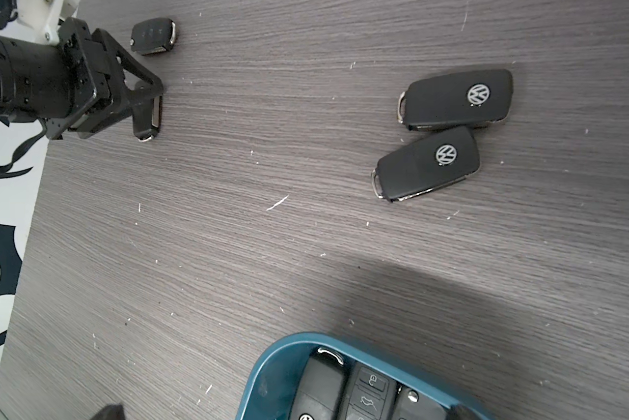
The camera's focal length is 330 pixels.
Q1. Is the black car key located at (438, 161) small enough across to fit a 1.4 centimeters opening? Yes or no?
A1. no

